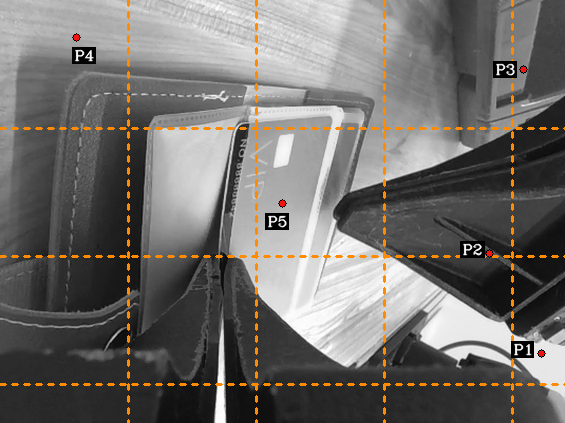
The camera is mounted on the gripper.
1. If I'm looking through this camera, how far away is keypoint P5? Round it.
6 inches
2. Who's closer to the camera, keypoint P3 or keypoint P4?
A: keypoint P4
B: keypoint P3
A
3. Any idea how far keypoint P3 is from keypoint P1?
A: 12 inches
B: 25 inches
B
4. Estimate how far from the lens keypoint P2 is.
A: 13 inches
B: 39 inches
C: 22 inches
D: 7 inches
D
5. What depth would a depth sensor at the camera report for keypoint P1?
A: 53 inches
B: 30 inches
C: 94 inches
B
